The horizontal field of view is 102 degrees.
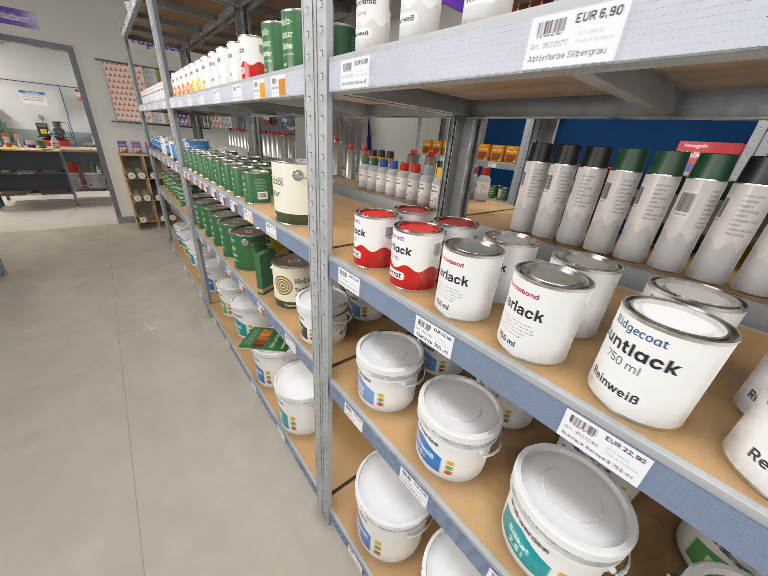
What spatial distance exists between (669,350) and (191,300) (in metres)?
3.24

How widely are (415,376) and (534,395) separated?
44.8 centimetres

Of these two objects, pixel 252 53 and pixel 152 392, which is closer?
pixel 252 53

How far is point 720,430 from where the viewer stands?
0.35 m

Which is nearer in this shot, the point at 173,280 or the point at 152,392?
the point at 152,392

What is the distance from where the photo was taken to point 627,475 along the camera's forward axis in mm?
347

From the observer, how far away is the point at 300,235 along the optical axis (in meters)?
0.91

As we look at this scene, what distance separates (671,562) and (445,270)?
698 mm

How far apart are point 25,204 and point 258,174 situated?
7047mm

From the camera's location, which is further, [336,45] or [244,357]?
[244,357]

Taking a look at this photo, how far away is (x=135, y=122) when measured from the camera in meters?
4.38

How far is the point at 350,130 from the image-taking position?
504.4 cm

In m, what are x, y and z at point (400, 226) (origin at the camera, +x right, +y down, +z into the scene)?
(0.033, -0.124, 0.626)

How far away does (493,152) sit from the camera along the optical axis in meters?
3.08

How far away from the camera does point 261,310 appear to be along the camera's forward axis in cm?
135.0

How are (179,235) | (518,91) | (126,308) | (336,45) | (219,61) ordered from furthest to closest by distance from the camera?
(179,235), (126,308), (219,61), (336,45), (518,91)

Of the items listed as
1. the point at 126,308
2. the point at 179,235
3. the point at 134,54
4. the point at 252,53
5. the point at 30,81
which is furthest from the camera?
the point at 30,81

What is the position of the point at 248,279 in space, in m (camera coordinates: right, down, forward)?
(-0.669, -0.042, 1.533)

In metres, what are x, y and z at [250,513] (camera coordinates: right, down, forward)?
(-0.559, 0.944, 1.299)

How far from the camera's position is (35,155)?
5.07 meters

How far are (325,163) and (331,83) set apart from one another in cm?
15.0

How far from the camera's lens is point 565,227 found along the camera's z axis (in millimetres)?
864

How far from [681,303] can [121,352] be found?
281.9 cm
